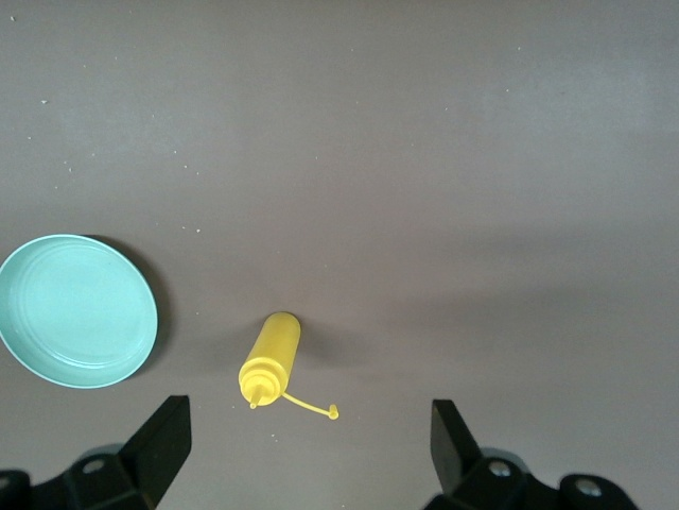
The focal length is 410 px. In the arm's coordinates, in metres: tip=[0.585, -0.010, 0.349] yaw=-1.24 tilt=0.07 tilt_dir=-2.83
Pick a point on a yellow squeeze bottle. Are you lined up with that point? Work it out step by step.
Yellow squeeze bottle: pixel (267, 367)
Spot straight below the gripper: (331, 252)
Offset right in the image ≈ -0.059 m
Offset up in the image ≈ -0.085 m
Image right, in the arm's axes = (cos(yaw), sin(yaw)) = (cos(-1.24), sin(-1.24)) = (0.325, -0.946)
Image up, in the arm's axes = (-sin(yaw), cos(yaw)) = (0.946, 0.325)
Move = offset right × image right + offset up × image up = -0.059 × (0.325, -0.946) + (-0.085) × (0.946, 0.325) = (-0.100, 0.028) m
New position = tip + move = (0.585, -0.010) + (-0.100, 0.028) = (0.485, 0.018) m
Length of the move = √((-0.100)² + 0.028²) = 0.104 m
Lined up (within 0.02 m)? 0.104 ≥ 0.02, so no
